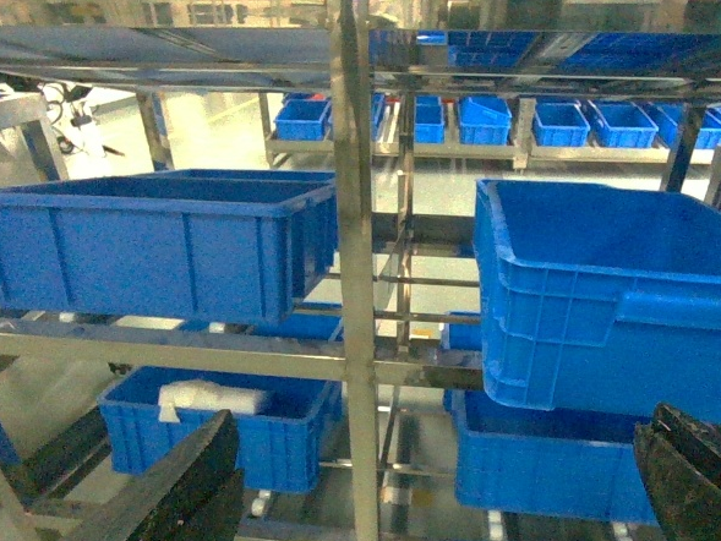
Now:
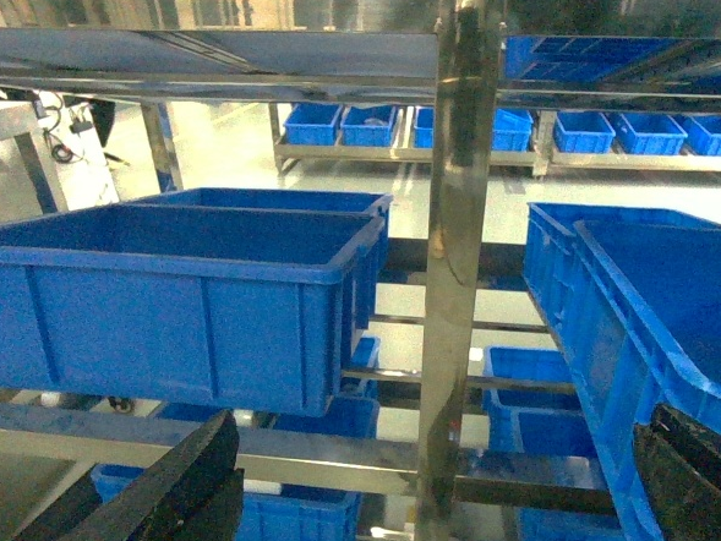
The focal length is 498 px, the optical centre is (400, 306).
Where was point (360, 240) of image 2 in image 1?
[312, 194]
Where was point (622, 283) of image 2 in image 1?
[497, 214]
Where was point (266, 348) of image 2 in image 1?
[233, 269]
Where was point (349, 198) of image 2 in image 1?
[317, 175]
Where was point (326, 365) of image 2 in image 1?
[280, 281]
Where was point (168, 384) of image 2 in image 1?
[158, 300]
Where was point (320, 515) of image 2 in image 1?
[286, 429]
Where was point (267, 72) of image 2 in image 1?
[235, 61]
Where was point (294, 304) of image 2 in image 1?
[253, 233]
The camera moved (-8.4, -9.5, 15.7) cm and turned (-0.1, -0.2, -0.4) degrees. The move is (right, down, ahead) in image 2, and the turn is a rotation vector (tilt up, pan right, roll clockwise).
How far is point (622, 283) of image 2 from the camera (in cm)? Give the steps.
Match in image 1: (497, 214)
Lens distortion: small
Corrected for the turn = (497, 214) rotated by (0.1, 0.2, 0.4) degrees = (499, 214)
Shift in x = 499 - 622 = -123 px
Pixels from centre = 499 - 400 = 99 px
Depth = (focal length * move right - pixels from centre * move ahead) / shift = (498 * (-8.4) - 99 * 15.7) / (-123) = (-4183.2 - 1554.3) / (-123) = -5737.5 / (-123) = 46.6 cm
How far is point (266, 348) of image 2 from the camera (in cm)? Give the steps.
Match in image 1: (233, 269)
Lens distortion: small
Corrected for the turn = (233, 269) rotated by (0.1, 0.2, 0.4) degrees = (235, 267)
Shift in y = 267 - 348 = -81 px
Pixels from centre = 267 - 306 = -39 px
Depth = (focal length * move down - pixels from centre * move ahead) / shift = (498 * (-9.5) - (-39) * 15.7) / (-81) = (-4731 - (-612.3)) / (-81) = -4118.7 / (-81) = 50.8 cm
